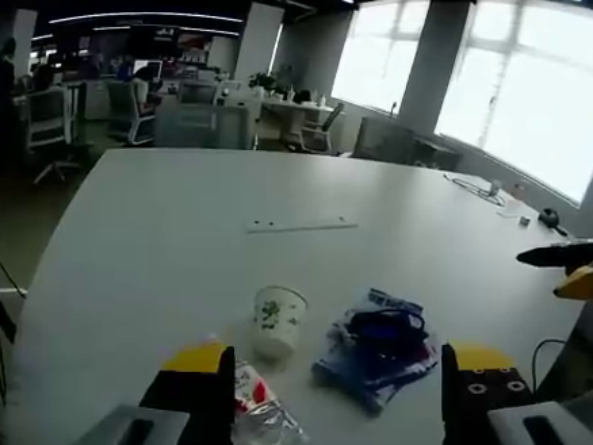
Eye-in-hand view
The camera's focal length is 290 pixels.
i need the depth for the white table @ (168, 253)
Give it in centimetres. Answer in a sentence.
From the look of it, the white table @ (168, 253) is 49.2 cm from the camera.

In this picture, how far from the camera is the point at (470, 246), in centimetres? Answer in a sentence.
The range from the camera to the point at (470, 246) is 74.3 cm.

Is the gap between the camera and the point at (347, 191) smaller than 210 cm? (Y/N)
Y

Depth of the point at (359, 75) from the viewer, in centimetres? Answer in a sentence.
In camera coordinates, the point at (359, 75) has a depth of 396.1 cm.

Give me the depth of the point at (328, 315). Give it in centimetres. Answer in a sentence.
The estimated depth of the point at (328, 315) from the camera is 43.1 cm.

